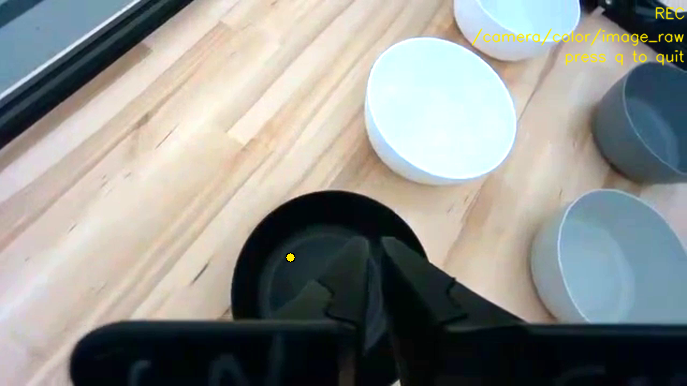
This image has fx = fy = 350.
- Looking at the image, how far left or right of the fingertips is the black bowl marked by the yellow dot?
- 6.2 centimeters to the left
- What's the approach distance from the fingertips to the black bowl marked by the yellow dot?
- 18.3 centimeters
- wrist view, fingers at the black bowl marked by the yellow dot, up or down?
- Down
